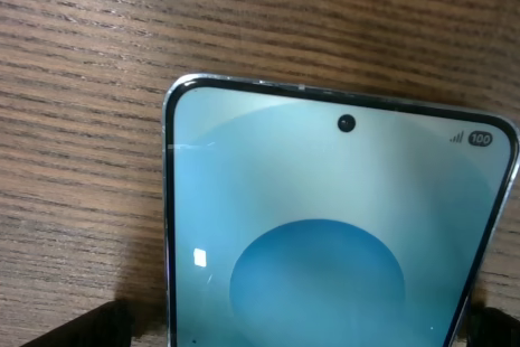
* **the phone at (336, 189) vertical alignment error from the gripper axis, hand camera:** Up 1.5 in
* **the phone z-depth:** 3.1 in
